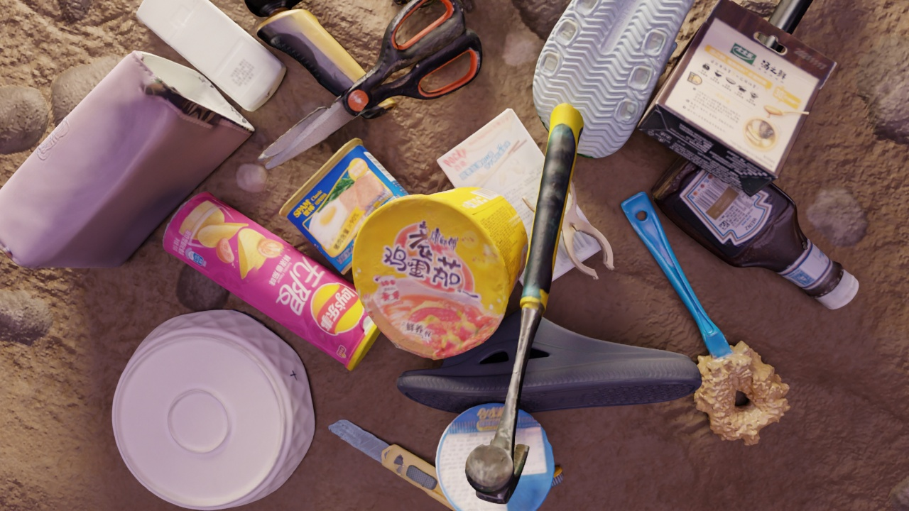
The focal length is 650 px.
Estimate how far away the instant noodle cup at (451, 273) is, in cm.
56.6
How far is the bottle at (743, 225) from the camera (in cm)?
58.8
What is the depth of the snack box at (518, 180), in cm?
61.3
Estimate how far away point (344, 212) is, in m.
0.584
